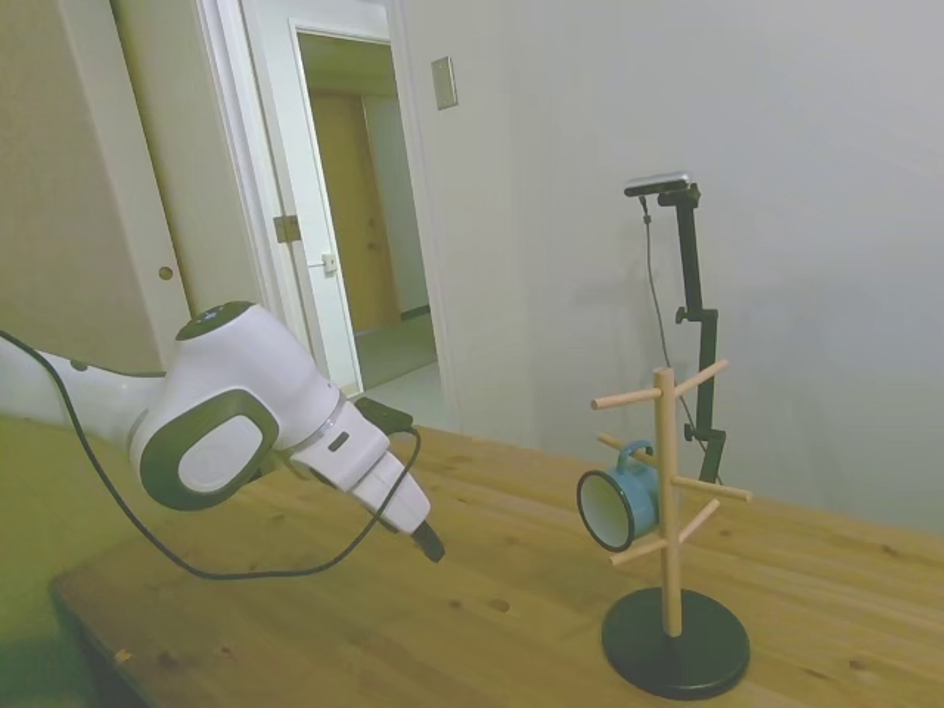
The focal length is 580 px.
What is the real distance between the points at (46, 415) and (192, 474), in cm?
14.8
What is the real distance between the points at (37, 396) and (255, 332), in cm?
18.5
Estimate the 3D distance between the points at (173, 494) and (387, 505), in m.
0.18
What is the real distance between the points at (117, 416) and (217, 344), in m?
0.14
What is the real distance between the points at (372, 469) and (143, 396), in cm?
22.0
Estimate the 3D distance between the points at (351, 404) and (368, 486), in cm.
8.5
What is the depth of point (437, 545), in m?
0.64
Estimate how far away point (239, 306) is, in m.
0.51
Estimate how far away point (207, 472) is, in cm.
46.5
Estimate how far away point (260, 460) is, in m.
0.49
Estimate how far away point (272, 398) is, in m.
0.51
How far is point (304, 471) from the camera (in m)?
0.56
